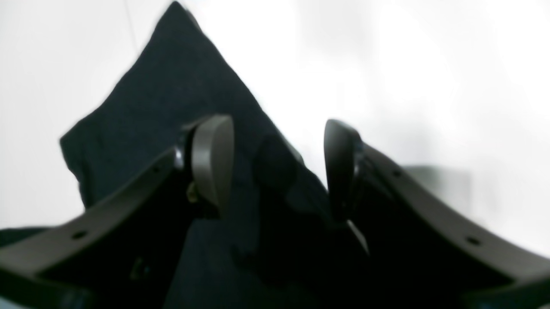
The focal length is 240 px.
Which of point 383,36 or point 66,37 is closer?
point 383,36

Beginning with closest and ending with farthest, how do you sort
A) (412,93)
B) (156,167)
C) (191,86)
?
(156,167) < (412,93) < (191,86)

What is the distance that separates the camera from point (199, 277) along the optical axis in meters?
0.180

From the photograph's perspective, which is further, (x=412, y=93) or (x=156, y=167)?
(x=412, y=93)

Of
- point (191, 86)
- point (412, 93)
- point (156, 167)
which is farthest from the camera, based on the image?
point (191, 86)

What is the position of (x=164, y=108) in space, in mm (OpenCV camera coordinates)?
(-91, -38, 194)

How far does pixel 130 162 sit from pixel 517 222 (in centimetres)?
25.3

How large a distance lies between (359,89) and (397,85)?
0.82 inches

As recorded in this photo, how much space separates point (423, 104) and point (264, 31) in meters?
0.113

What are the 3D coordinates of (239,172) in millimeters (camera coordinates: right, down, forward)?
(-25, 12, 168)

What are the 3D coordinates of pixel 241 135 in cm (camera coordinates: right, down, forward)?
(-2.4, -1.4, 16.8)

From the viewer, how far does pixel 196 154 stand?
3.23 inches

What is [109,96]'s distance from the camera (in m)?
0.219

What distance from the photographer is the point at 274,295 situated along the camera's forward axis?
0.517 feet

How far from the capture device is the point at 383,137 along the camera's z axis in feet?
0.450

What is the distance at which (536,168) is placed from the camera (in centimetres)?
11.2

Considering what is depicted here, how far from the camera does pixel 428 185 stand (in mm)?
128

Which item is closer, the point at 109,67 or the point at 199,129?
the point at 199,129

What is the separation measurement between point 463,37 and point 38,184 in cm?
39.9

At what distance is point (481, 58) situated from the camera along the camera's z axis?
12.2cm

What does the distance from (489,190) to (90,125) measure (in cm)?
31.2

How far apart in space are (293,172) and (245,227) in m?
0.052

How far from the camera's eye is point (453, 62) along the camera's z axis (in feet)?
0.413
